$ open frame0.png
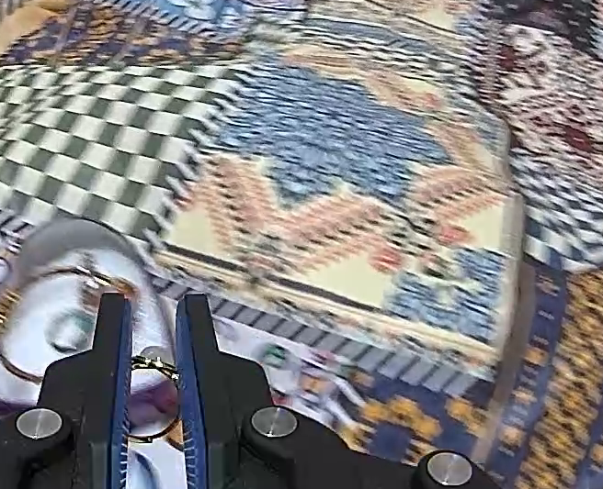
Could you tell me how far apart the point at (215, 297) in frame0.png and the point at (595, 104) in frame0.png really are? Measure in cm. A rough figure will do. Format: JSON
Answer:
{"value_cm": 43}
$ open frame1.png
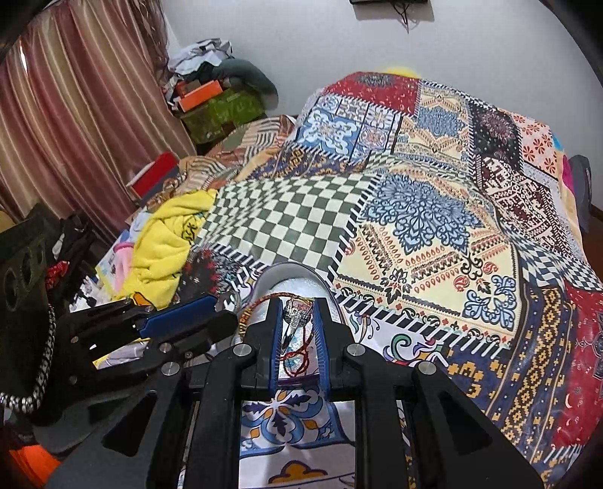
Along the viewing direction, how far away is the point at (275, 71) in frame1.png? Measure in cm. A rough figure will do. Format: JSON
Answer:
{"value_cm": 124}
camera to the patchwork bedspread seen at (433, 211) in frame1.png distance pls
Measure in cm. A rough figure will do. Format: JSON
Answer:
{"value_cm": 20}
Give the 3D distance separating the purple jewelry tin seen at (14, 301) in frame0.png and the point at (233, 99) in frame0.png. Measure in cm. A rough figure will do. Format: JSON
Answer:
{"value_cm": 17}
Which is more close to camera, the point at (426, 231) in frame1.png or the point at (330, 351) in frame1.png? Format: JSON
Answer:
{"value": "point at (330, 351) in frame1.png"}
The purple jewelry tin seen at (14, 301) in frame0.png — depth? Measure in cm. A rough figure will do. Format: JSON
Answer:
{"value_cm": 23}
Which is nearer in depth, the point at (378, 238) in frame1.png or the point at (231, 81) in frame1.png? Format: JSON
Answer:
{"value": "point at (378, 238) in frame1.png"}
